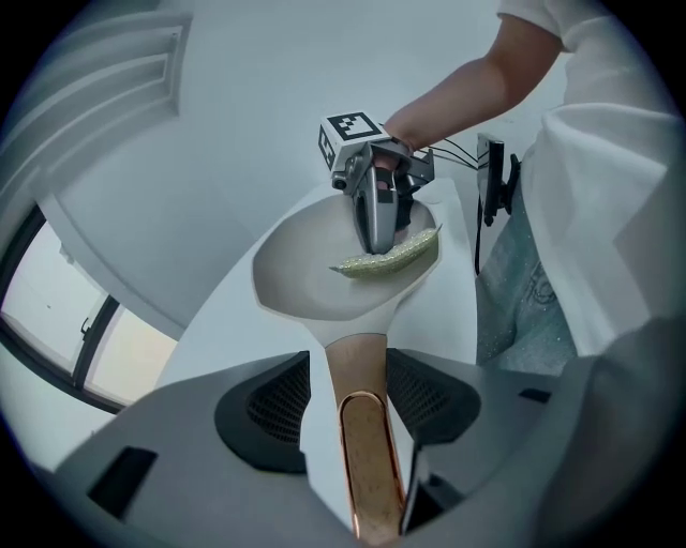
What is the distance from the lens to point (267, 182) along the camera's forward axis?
0.82m

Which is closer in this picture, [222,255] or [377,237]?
[377,237]

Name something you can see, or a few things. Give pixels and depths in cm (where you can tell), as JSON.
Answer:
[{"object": "table", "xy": [450, 322], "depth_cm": 20.1}, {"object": "pan", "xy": [299, 283]}, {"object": "handle", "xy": [364, 439]}, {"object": "thin green strip", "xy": [388, 257], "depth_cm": 15.8}]

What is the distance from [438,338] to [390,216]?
172mm

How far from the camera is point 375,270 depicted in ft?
0.54

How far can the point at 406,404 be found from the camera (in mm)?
70

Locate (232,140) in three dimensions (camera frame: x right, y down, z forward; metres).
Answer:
(-0.630, -0.739, 0.642)

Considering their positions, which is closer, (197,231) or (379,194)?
(379,194)

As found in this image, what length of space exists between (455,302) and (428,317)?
5.0 centimetres

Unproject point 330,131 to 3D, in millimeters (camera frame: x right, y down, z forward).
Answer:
(-17, -166, 153)

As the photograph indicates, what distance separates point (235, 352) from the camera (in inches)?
10.73

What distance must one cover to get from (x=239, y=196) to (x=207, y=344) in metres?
1.06

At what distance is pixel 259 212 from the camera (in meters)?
1.04

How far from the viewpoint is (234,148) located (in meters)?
0.68

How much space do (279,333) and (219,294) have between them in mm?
266

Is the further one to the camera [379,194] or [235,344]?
[235,344]

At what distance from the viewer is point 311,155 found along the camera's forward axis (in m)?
0.64

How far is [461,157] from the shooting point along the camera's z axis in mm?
428
